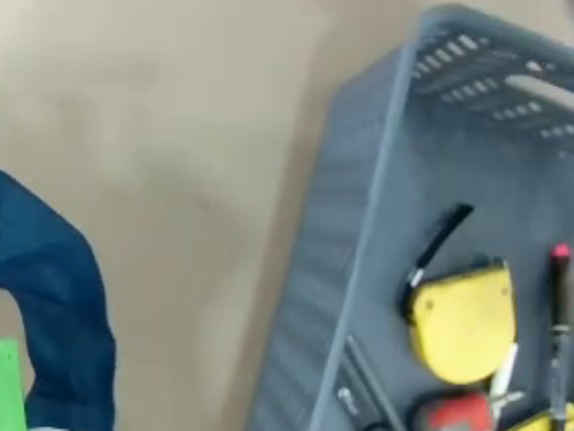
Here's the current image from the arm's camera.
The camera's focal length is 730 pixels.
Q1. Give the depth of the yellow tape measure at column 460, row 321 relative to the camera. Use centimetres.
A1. 35.6 cm

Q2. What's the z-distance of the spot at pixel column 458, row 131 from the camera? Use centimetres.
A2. 37.2 cm

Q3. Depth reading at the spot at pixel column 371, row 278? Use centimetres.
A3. 36.0 cm

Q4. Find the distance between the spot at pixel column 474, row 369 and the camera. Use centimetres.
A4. 36.3 cm

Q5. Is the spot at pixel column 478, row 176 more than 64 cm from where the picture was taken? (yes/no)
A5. no

